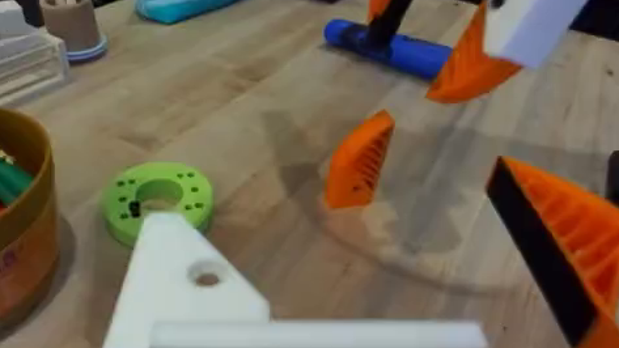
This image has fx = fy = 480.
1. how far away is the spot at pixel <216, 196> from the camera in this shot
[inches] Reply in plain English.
That's 16.2 in.
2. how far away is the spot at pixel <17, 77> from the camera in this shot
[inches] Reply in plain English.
That's 18.6 in.
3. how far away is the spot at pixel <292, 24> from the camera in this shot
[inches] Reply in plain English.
That's 28.6 in.
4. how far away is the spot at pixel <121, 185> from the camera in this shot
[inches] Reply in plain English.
That's 15.0 in.
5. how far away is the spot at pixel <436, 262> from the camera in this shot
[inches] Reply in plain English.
That's 15.4 in.
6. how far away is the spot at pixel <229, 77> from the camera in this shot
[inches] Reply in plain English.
That's 22.6 in.
